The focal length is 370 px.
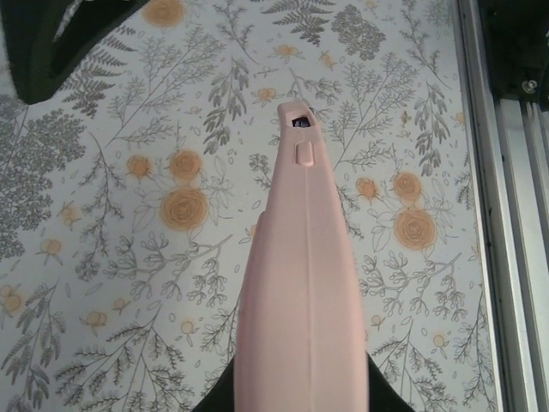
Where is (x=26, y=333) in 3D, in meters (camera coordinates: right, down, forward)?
(-0.182, 0.093, 0.280)

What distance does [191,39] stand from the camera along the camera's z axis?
37.5 cm

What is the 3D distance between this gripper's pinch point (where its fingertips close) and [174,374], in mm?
219

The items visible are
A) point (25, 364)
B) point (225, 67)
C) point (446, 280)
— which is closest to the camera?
point (25, 364)

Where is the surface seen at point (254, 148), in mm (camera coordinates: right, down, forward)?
(-18, -53, 342)

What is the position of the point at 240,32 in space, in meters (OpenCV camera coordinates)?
(-0.035, -0.179, 0.383)

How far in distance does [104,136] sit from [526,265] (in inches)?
15.60

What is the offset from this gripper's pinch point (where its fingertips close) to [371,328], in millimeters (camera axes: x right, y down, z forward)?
(72, 65, 203)

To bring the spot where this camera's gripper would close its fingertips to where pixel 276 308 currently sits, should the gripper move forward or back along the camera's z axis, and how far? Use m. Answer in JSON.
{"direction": "back", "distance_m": 0.031}

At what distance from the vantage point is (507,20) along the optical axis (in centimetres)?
38.5

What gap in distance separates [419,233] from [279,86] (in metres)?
0.194

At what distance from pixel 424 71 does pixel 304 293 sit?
391 millimetres

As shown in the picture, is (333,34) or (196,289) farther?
(333,34)

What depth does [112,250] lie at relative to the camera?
30.3 cm

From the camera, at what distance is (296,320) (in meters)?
0.062

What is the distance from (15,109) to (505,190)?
0.458 m

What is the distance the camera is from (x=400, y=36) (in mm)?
399

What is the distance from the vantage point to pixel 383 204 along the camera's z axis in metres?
0.334

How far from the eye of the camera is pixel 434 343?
11.72 inches

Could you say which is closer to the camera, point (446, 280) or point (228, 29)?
point (446, 280)

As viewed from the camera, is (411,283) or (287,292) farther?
(411,283)

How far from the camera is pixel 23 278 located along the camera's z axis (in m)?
0.292

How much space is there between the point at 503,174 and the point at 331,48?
21.6 cm

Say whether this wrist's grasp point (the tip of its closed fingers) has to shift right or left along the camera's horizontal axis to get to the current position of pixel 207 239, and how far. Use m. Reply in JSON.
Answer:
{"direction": "left", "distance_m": 0.062}

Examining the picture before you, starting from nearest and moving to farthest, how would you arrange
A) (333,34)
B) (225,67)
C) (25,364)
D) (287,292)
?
(287,292) < (25,364) < (225,67) < (333,34)

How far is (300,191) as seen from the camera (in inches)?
3.16

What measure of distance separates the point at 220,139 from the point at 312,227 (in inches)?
11.10
